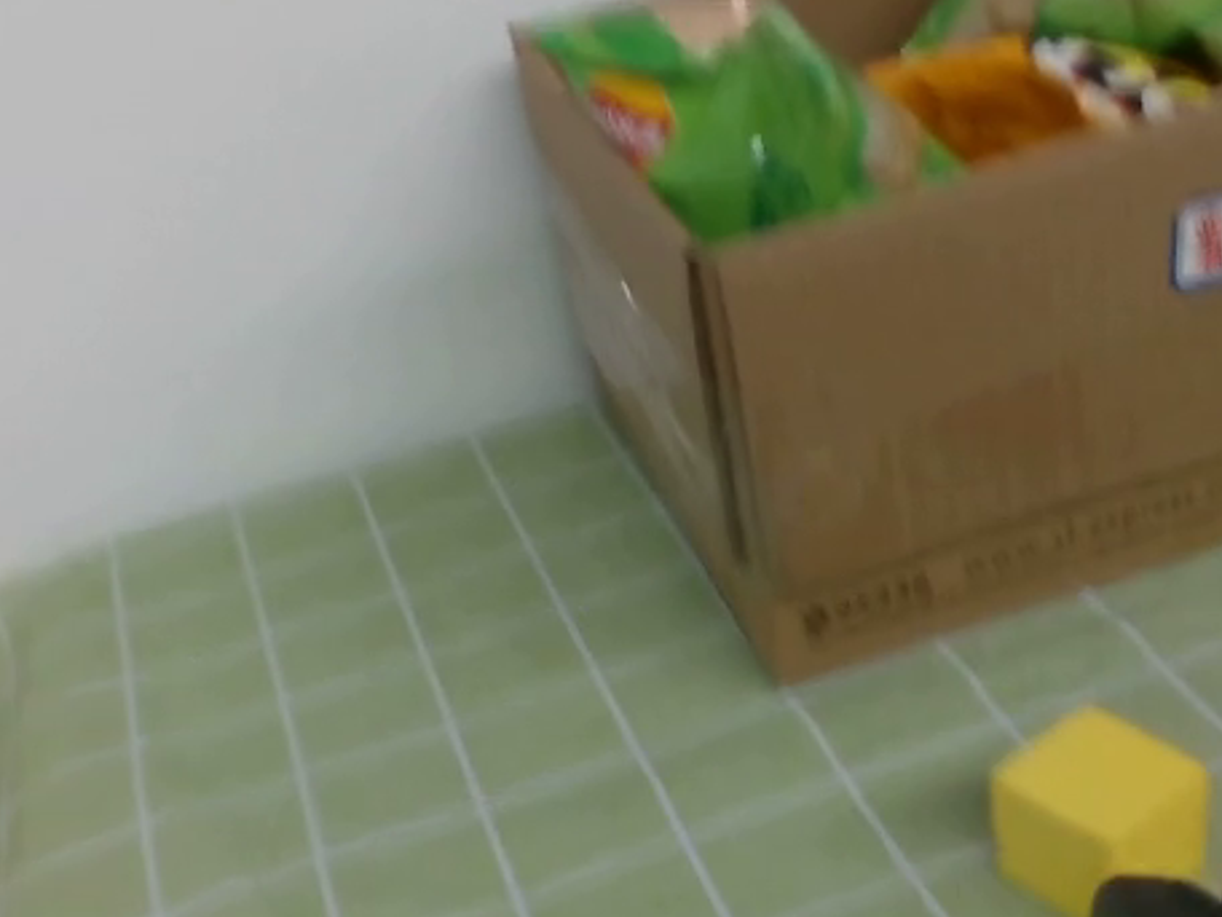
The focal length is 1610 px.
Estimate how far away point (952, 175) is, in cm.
40.5
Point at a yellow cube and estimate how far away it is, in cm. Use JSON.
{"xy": [1094, 803], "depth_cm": 39.0}
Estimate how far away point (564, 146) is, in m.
0.531
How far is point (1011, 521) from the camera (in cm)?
47.5
